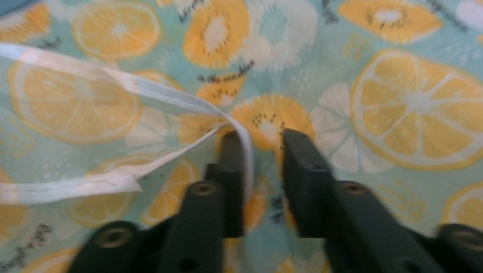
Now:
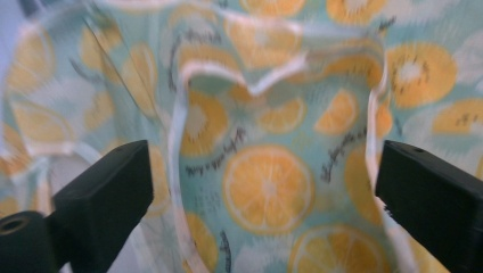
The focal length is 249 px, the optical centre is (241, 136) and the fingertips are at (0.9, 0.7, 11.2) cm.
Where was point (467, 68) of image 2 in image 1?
[325, 134]
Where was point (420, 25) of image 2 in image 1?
[278, 72]
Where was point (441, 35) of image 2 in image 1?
[298, 87]
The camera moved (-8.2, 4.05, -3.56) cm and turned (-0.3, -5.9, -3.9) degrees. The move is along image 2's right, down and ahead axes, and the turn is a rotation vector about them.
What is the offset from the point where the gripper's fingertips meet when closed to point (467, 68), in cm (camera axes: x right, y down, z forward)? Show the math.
Same point in image 1: (325, 134)
Lens distortion: small
Without the rotation = (325, 134) rotated by (0.3, 5.9, 3.9) degrees = (355, 139)
Parallax in x = 355 - 467 = -112 px
Pixels from centre = 355 - 241 = 114 px
Depth = (focal length · move right - pixels from centre · move ahead) / parallax = (249 · (-8.2) - 114 · (-3.56)) / (-112) = (-2041.8 - (-405.84)) / (-112) = -1635.96 / (-112) = 14.6 cm
Right of the camera = (x - centre x) · depth / focal length = (467 - 241) · 14.6 / 249 = 13.3 cm
Down from the camera = (y - centre y) · depth / focal length = (68 - 136) · 14.6 / 249 = -4.0 cm
From the fingertips = (right, down, depth) - fingertips = (13.3, -4.0, 14.6) - (0.9, 0.7, 11.2) = (12.4, -4.7, 3.4) cm
Between the fingers? no
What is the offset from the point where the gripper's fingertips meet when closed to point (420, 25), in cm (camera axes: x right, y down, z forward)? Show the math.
Same point in image 1: (278, 72)
Lens distortion: small
Without the rotation = (278, 72) rotated by (0.3, 5.9, 3.9) degrees = (309, 73)
Parallax in x = 309 - 420 = -111 px
Pixels from centre = 309 - 241 = 68 px
Depth = (focal length · move right - pixels from centre · move ahead) / parallax = (249 · (-8.2) - 68 · (-3.56)) / (-111) = (-2041.8 - (-242.08)) / (-111) = -1799.72 / (-111) = 16.2 cm
Right of the camera ≈ 11.9 cm
Down from the camera ≈ -7.3 cm
From the fingertips = (right, down, depth) - fingertips = (11.9, -7.3, 16.2) - (0.9, 0.7, 11.2) = (11.0, -8.0, 5.0) cm
Between the fingers? no
